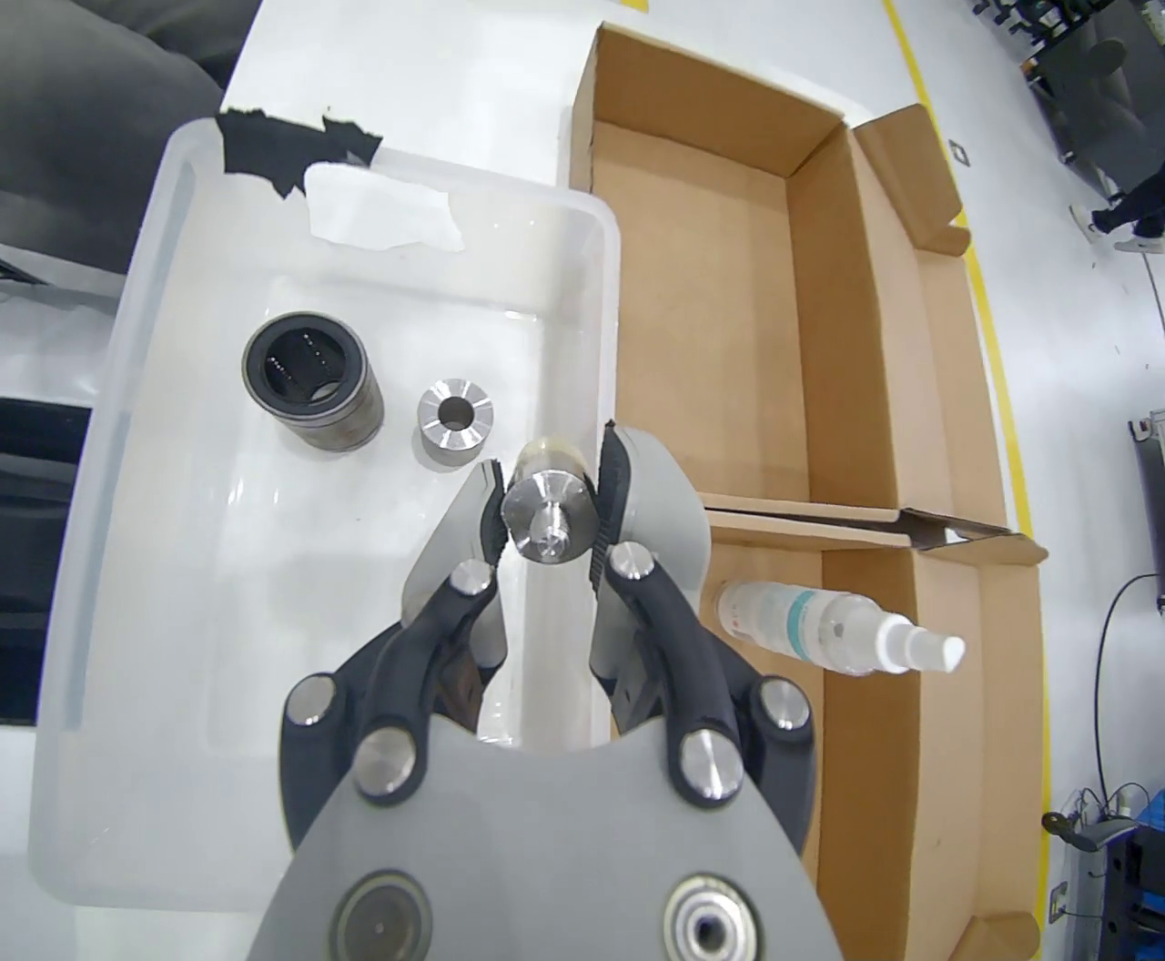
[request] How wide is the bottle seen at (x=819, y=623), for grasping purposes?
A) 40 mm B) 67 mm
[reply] A) 40 mm
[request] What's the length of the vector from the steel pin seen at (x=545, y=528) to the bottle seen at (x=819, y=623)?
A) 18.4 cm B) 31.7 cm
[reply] A) 18.4 cm
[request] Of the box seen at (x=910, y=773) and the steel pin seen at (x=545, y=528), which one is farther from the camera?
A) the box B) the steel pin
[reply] A) the box
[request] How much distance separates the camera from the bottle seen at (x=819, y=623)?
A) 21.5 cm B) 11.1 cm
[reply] A) 21.5 cm
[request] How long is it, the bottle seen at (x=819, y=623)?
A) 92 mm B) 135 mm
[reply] B) 135 mm
